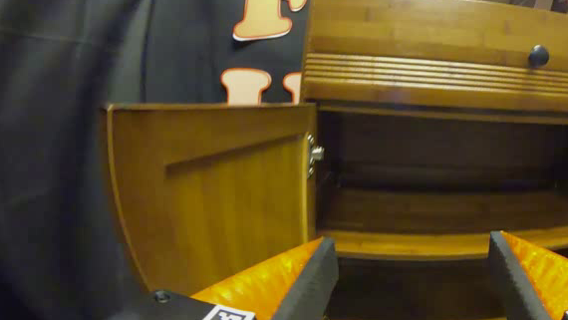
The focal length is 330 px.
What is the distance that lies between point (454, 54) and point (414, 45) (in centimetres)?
5.0

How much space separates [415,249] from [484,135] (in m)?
0.39

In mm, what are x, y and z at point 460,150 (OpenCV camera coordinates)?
(385, -15, 625)

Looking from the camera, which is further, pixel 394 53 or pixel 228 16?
pixel 228 16

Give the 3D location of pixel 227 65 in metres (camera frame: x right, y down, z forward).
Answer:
(-0.185, -0.307, 0.929)

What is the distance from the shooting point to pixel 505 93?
0.29 metres

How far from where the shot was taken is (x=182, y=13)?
3.022ft

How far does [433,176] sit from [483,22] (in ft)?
1.48

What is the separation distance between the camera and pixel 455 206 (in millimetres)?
531

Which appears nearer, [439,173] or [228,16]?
[439,173]

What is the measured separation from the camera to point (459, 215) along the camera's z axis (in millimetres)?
487

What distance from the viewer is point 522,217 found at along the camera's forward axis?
0.44 meters

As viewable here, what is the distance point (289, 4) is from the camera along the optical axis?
83.7 cm

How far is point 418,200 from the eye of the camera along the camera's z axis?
575 mm

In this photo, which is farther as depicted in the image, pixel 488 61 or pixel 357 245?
pixel 357 245

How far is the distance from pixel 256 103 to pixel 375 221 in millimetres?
574

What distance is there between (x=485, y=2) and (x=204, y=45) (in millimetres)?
856

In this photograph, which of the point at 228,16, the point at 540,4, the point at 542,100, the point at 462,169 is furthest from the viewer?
the point at 228,16

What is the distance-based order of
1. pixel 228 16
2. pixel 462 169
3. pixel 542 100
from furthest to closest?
pixel 228 16 > pixel 462 169 > pixel 542 100

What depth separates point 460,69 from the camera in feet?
1.00

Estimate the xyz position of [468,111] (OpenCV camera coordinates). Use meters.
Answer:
(0.212, -0.060, 0.318)

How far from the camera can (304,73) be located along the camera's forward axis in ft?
1.22

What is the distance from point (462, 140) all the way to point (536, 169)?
227 mm
